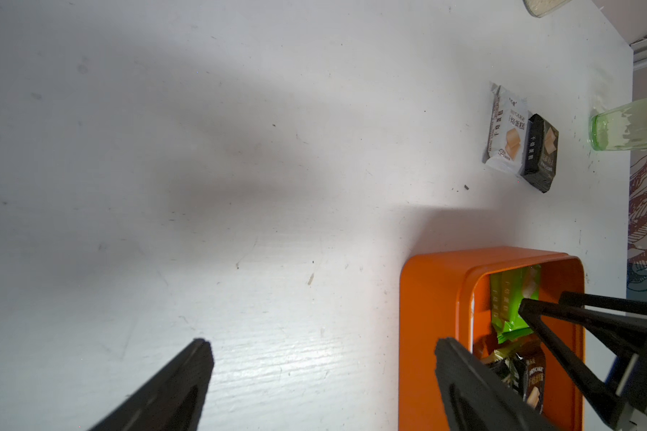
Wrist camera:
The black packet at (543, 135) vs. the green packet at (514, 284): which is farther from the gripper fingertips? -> black packet
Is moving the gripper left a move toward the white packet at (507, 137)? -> No.
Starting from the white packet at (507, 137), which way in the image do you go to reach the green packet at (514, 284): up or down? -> down
